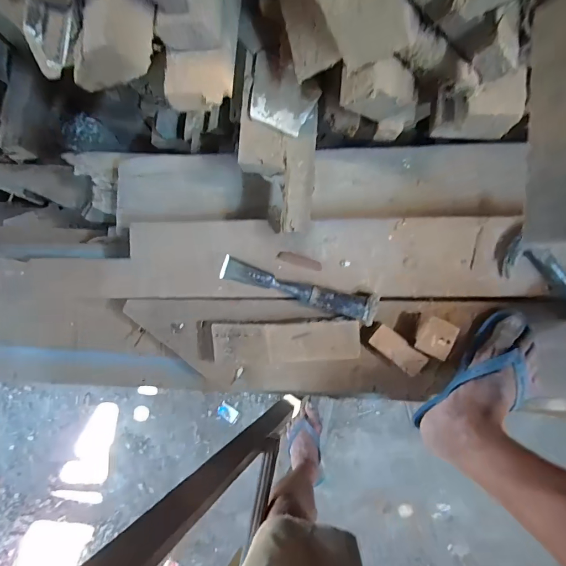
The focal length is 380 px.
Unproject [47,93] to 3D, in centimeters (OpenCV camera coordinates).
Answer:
(-51.4, -41.4, 83.0)

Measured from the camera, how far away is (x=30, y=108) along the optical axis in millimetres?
799

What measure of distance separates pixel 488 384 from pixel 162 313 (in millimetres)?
504

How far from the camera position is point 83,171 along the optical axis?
798 millimetres

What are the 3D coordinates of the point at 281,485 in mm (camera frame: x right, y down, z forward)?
(-3, 458, 862)

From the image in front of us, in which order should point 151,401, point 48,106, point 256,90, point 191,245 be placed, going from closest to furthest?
point 256,90 < point 191,245 < point 48,106 < point 151,401

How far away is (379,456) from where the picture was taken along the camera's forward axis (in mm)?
1958

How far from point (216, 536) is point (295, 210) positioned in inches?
80.24

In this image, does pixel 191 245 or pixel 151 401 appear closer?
pixel 191 245

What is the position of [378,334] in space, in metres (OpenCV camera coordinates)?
(0.147, 0.078, 0.584)

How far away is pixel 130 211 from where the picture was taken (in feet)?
2.327

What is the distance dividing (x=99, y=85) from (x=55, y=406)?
6.810 feet

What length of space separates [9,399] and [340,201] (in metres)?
2.090

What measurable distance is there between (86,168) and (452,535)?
2.290 m

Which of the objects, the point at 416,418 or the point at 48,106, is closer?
the point at 416,418

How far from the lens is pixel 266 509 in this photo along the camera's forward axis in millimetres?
737

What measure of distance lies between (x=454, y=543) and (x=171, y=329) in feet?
6.842

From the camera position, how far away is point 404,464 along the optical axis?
1.946 m

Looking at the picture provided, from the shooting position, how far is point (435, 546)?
1.941 metres

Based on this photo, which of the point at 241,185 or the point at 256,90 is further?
the point at 241,185

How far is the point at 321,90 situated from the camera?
1.717 ft

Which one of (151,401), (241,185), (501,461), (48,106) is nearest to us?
(501,461)

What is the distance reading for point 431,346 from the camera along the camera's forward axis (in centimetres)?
55.5
